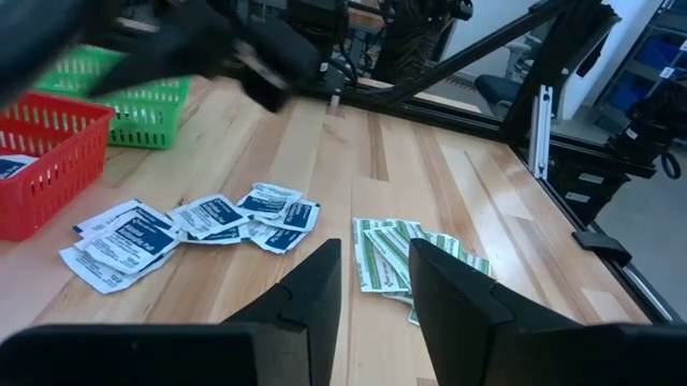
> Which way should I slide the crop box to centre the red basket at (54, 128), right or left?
left
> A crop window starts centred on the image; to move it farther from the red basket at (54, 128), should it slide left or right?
right
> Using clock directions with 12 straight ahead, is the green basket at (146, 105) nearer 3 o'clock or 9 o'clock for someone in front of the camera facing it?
3 o'clock
